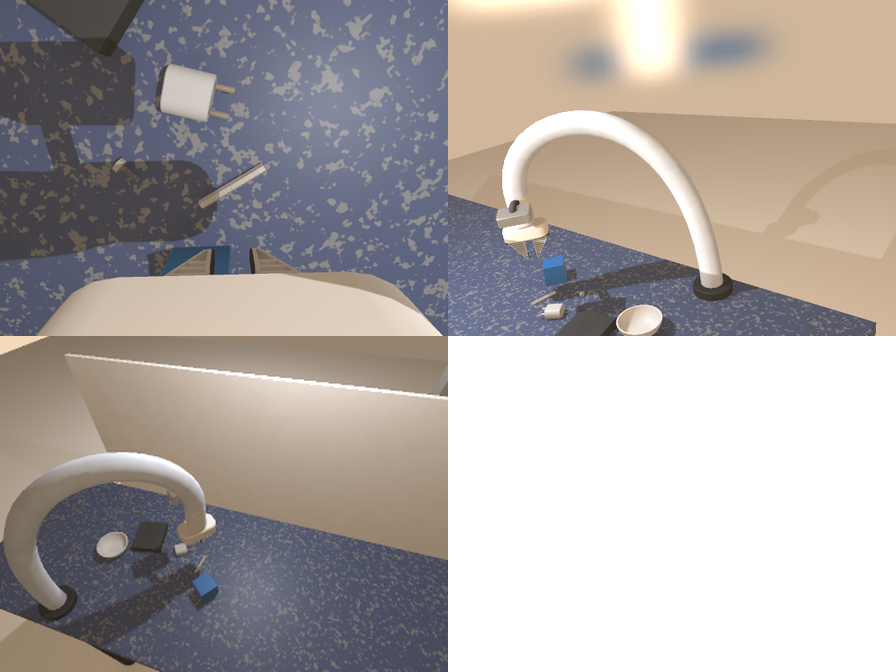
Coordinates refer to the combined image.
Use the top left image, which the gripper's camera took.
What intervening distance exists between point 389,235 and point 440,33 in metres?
0.159

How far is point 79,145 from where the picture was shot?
0.241 meters

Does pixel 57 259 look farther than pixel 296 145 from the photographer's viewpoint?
Yes

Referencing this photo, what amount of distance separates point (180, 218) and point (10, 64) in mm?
179

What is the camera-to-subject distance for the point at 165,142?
0.778 ft

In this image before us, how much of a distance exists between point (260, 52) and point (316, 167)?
0.099 metres

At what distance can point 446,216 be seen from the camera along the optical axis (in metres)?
0.240

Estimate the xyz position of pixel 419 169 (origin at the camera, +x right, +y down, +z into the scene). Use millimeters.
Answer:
(156, 1, 232)

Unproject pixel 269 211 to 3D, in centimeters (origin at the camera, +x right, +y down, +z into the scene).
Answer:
(3.8, 3.7, 24.6)

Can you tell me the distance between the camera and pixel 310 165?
23.6 centimetres

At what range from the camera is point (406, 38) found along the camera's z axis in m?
0.211

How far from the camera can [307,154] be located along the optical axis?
23.4 centimetres

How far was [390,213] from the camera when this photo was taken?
24.1cm

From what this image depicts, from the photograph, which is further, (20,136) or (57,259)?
(57,259)

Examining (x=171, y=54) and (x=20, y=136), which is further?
(x=20, y=136)

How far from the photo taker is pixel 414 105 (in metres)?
0.221

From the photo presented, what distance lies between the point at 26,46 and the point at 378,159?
28.7 centimetres
